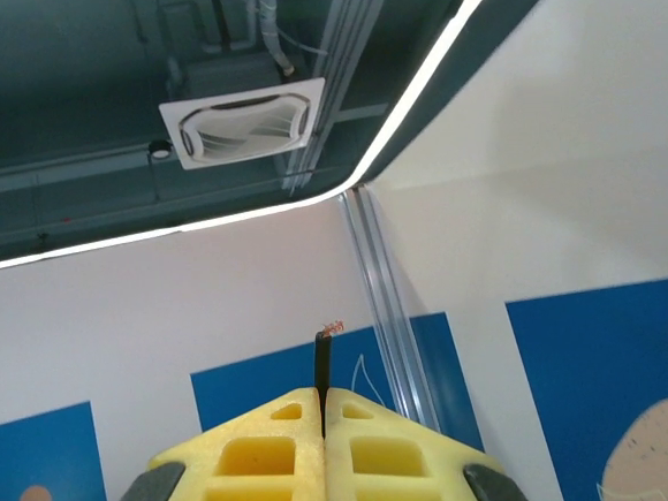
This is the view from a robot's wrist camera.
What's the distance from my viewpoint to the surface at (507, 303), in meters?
About 0.398 m.
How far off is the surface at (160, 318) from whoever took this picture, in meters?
About 0.582 m.
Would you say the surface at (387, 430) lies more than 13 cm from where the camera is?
No.
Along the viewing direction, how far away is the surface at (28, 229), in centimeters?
About 327.3 cm.
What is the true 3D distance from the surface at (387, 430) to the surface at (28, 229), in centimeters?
About 394.0 cm.
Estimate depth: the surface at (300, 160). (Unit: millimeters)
About 3610 mm.
